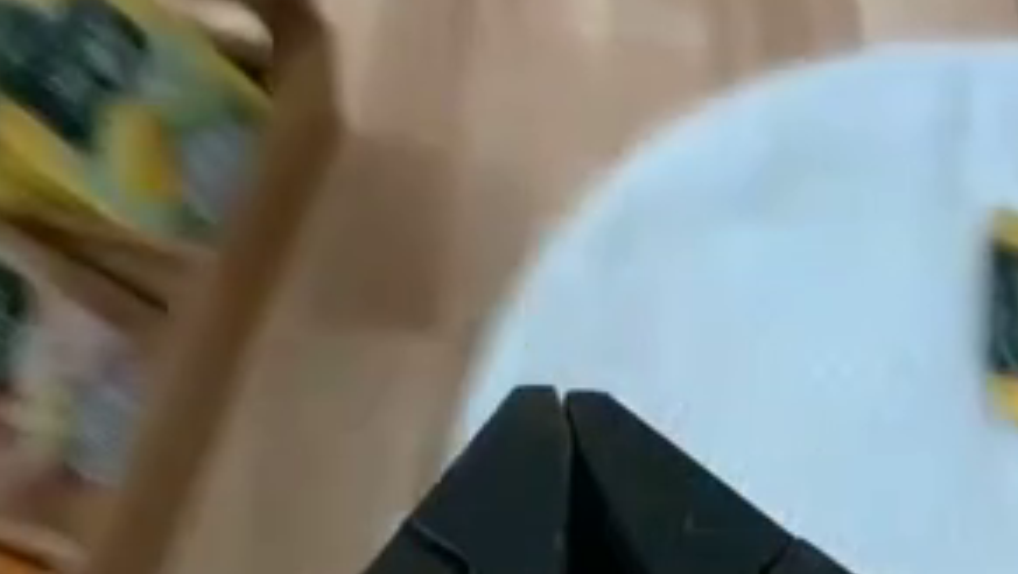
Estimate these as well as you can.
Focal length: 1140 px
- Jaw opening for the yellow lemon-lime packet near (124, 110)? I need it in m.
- approx. 0.063m
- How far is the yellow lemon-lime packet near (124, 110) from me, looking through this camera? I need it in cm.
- approx. 30.3cm
